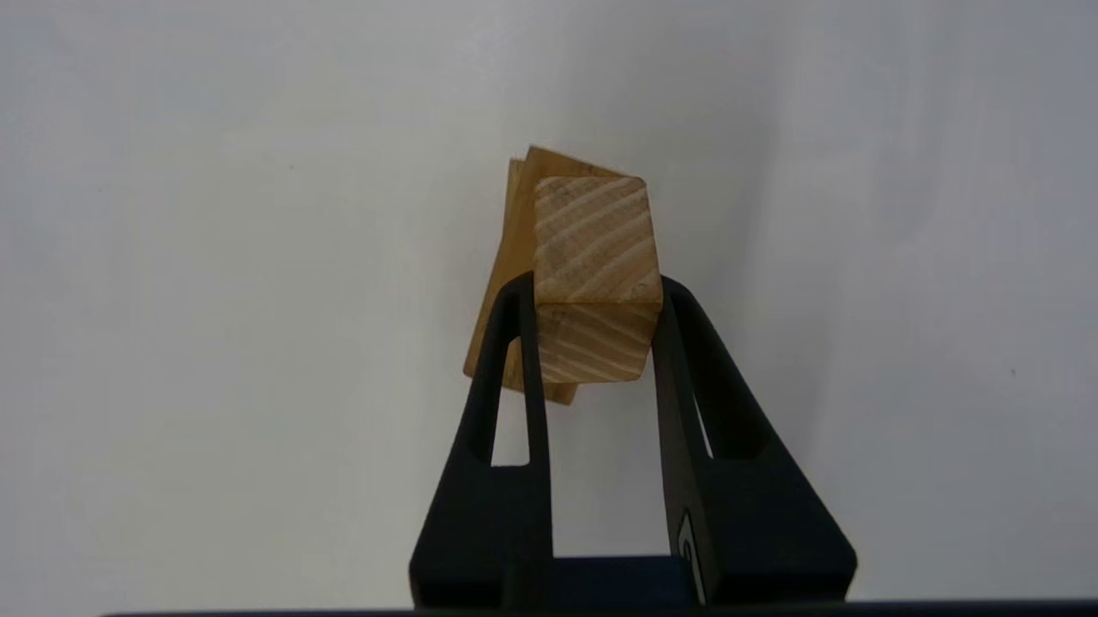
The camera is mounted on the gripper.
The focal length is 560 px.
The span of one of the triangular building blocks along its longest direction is forty-seven millimetres.
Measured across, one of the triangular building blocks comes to twenty-five millimetres.
